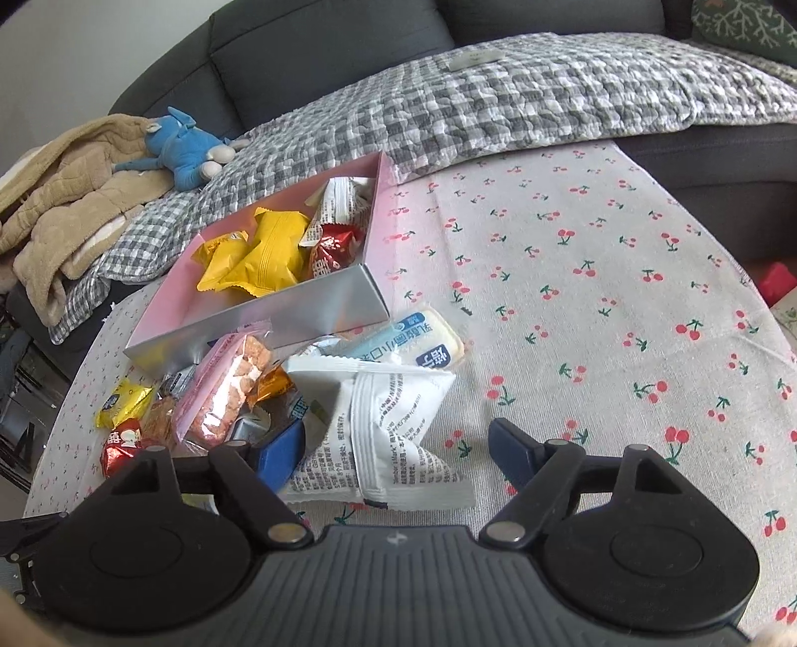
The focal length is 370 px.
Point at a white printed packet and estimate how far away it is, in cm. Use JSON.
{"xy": [369, 416], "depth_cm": 12.5}
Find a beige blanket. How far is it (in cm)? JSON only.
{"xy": [95, 207], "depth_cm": 59.9}
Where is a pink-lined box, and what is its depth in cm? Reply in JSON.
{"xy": [162, 340], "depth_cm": 25.4}
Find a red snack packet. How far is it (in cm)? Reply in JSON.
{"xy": [333, 252], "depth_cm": 24.6}
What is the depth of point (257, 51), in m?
0.652
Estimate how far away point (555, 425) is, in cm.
15.0
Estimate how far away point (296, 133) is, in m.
0.475
